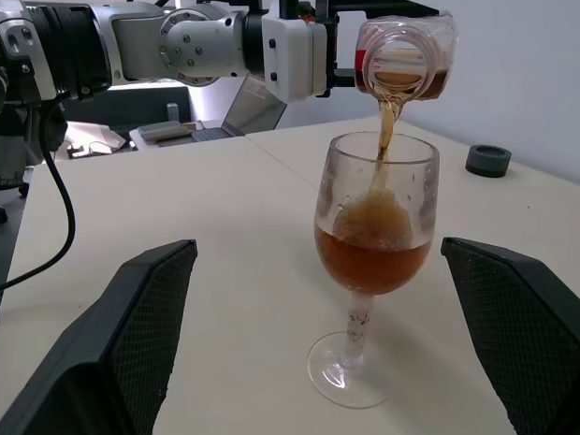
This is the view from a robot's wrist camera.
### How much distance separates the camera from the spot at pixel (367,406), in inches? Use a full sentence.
Looking through the camera, the spot at pixel (367,406) is about 9.7 inches away.

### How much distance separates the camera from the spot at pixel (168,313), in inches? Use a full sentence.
Looking through the camera, the spot at pixel (168,313) is about 3.1 inches away.

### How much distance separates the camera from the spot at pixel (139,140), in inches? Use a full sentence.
Looking through the camera, the spot at pixel (139,140) is about 38.5 inches away.

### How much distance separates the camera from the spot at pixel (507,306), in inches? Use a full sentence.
Looking through the camera, the spot at pixel (507,306) is about 3.0 inches away.

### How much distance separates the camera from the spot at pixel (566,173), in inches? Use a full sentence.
Looking through the camera, the spot at pixel (566,173) is about 23.2 inches away.

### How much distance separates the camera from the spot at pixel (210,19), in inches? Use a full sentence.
Looking through the camera, the spot at pixel (210,19) is about 10.2 inches away.

